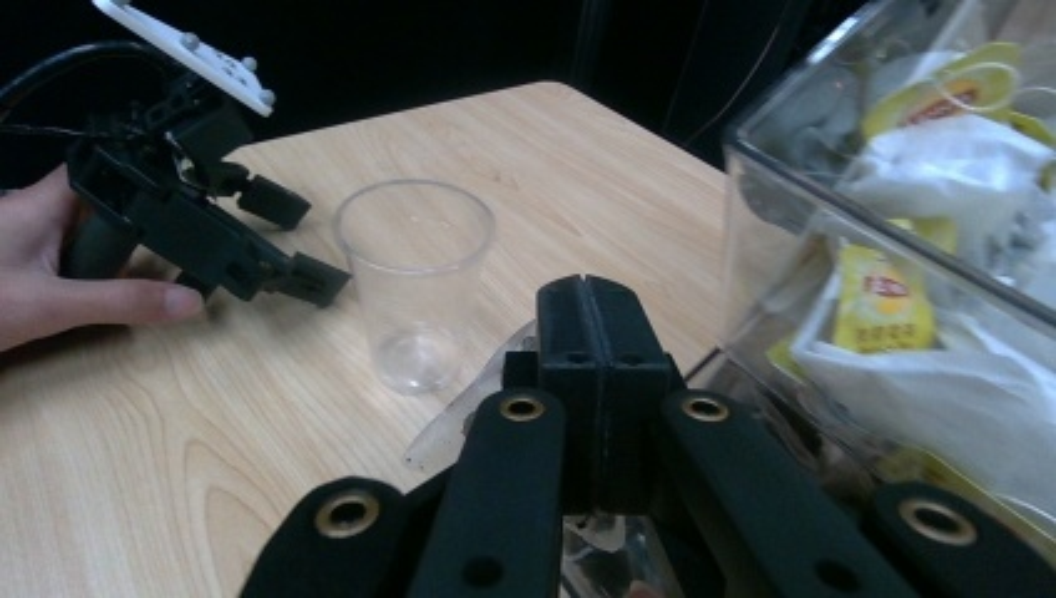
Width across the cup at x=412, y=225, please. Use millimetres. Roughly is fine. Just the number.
56
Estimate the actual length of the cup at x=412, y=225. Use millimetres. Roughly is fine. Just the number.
103
